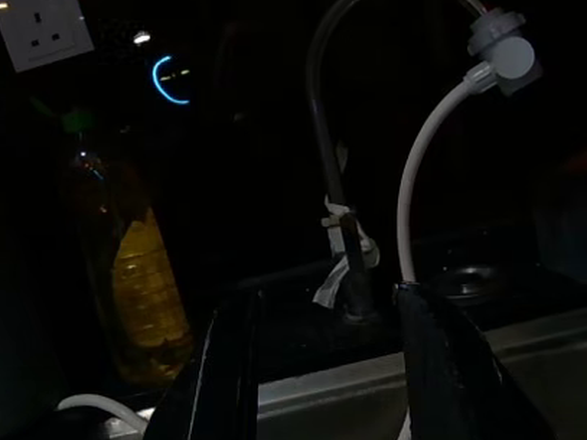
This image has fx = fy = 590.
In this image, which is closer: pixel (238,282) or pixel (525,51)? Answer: pixel (525,51)
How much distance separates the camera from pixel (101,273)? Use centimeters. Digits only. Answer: 53.2
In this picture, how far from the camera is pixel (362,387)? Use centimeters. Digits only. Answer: 49.6
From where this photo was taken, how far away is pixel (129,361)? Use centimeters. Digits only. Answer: 54.5
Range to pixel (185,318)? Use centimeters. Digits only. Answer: 53.8
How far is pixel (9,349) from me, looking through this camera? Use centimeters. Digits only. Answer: 48.8
